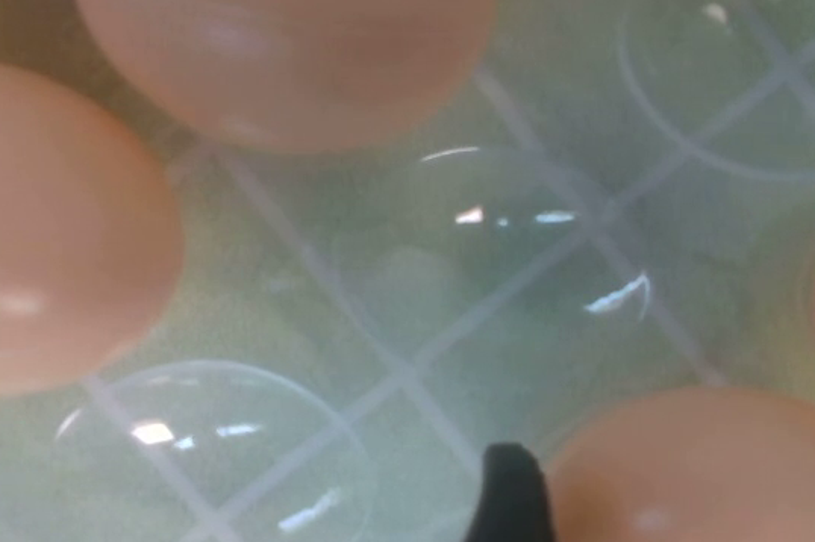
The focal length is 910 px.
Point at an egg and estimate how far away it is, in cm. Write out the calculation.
Position in the image: (58, 242)
Endpoints: (56, 84), (56, 385)
Size in pixels = 385 - 84 = 301 px
True size ~ 4.0 cm
Depth = focal length * true size / size in pixels = 910 * 4.0 / 301 = 12.1 cm
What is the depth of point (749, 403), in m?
0.124
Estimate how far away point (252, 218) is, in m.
0.150
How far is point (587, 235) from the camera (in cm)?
15.2
